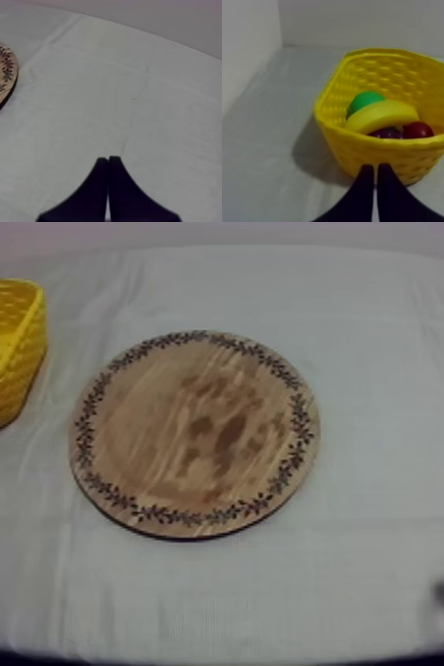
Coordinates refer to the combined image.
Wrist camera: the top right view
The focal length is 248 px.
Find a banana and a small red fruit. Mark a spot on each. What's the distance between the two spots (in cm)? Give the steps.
Banana: pixel (380, 116), depth ≈ 34.2 cm
Small red fruit: pixel (418, 130), depth ≈ 34.4 cm
Difference across the image ≈ 5.7 cm
Depth difference = 34.4 - 34.2 = 0.2 cm
Straight-line distance = sqrt(difference across the image^2 + depth difference^2) = sqrt(5.7^2 + 0.2^2) = 5.7 cm
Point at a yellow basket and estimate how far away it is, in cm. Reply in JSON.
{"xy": [410, 83], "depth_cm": 44.5}
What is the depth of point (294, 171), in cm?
33.9
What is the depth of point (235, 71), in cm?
47.6
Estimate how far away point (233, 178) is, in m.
0.321
